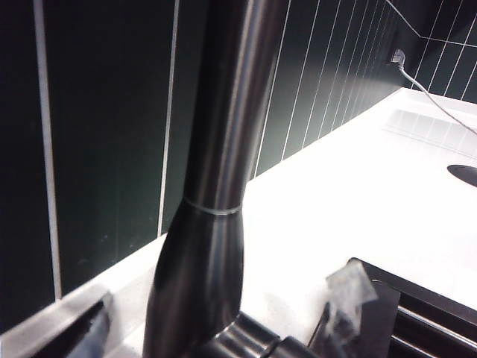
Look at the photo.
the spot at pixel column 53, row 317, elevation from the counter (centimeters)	5.6
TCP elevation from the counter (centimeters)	12.8
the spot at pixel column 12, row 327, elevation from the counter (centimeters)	6.0
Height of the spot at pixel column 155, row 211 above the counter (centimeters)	8.4
